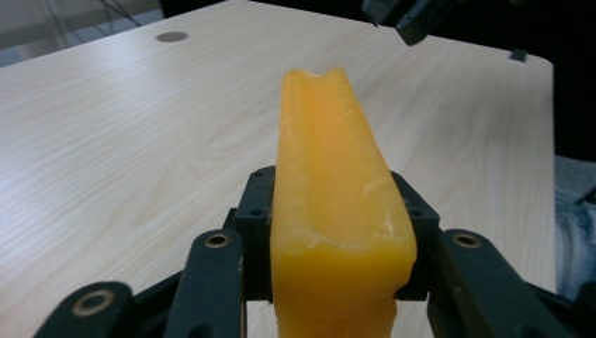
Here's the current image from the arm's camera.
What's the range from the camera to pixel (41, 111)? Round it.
31 cm
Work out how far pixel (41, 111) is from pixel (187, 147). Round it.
17 cm
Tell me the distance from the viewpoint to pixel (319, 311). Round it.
7 cm
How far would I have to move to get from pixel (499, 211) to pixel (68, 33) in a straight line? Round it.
192 cm
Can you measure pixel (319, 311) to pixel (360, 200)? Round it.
3 cm
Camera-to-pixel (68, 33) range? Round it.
148 cm
